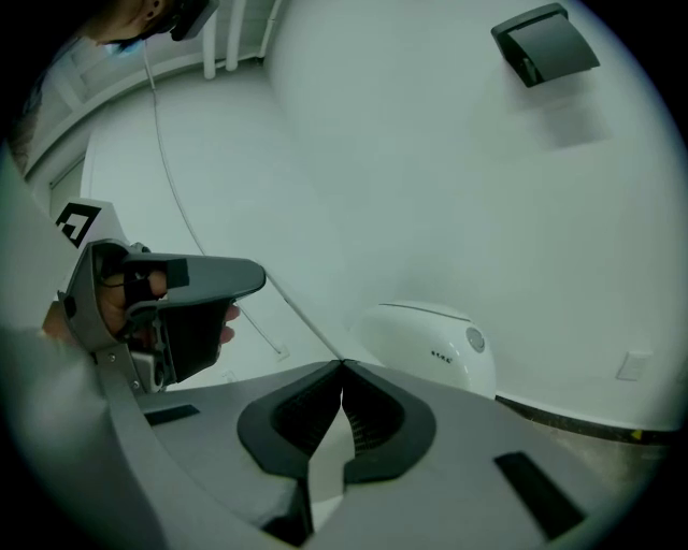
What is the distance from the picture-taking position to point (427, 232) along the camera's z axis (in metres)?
0.496

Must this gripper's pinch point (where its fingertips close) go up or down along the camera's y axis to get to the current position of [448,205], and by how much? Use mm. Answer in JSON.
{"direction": "up", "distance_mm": 250}

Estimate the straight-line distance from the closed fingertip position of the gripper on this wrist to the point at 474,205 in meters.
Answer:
0.476

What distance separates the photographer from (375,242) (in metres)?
0.732

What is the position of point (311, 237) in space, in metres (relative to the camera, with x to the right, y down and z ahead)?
(-0.198, -0.222, 0.954)

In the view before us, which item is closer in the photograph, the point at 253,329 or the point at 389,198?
the point at 389,198

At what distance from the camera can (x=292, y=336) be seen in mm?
893

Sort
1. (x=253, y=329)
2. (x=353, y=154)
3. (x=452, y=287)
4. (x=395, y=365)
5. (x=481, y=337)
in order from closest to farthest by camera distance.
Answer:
(x=481, y=337)
(x=395, y=365)
(x=452, y=287)
(x=353, y=154)
(x=253, y=329)

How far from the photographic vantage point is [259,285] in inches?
4.48

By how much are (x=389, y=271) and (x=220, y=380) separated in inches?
43.36

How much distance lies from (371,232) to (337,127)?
522mm

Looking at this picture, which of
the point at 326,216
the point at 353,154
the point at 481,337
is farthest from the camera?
the point at 326,216

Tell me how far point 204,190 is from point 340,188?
0.759m

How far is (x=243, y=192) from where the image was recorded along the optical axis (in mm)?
774

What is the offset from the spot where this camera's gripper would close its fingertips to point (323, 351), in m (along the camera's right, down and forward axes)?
(-0.126, 0.442, 0.869)

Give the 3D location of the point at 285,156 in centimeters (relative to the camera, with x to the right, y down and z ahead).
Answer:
(-37.8, -76.7, 87.8)

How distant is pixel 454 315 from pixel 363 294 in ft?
2.464

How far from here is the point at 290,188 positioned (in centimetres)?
89.8

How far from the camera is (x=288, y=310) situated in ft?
2.907

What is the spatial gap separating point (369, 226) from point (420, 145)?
0.400m

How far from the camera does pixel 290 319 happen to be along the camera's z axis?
2.922 ft

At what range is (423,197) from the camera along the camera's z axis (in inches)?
17.76

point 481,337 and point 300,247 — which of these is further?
point 300,247

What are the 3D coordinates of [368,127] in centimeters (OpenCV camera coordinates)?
(9.0, -54.4, 47.1)

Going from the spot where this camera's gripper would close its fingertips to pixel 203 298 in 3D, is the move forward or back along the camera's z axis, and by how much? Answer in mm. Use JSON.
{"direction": "back", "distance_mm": 24}

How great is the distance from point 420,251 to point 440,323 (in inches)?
13.52

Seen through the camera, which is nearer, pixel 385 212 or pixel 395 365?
pixel 395 365
